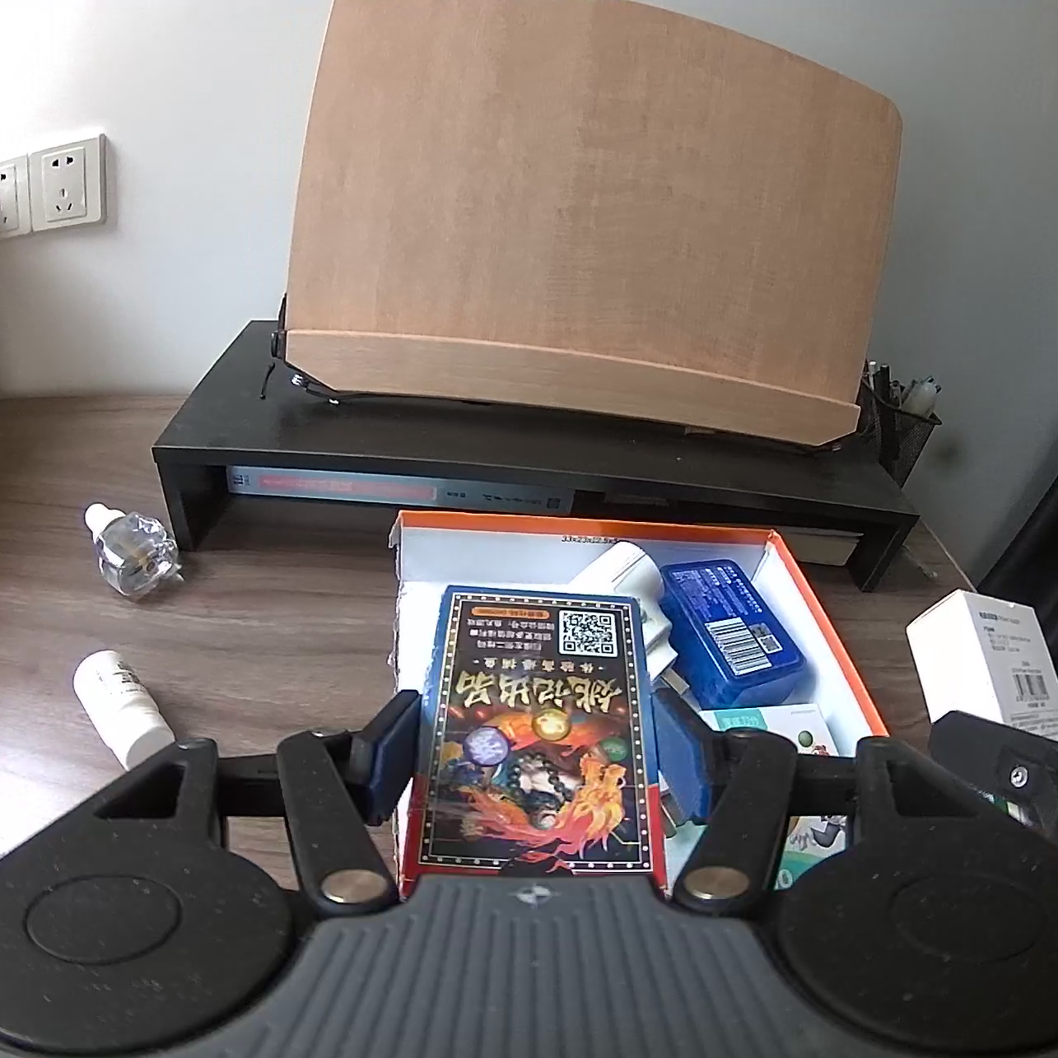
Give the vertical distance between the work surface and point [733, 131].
27.1 centimeters

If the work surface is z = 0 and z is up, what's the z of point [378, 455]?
7.5 centimeters

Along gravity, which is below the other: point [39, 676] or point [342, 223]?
point [39, 676]

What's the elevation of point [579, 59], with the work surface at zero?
29.4 centimeters

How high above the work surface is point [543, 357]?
11.3 centimeters

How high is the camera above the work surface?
25.2 centimeters

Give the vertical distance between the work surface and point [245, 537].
0.0 centimeters

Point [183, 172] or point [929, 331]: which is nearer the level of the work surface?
point [929, 331]

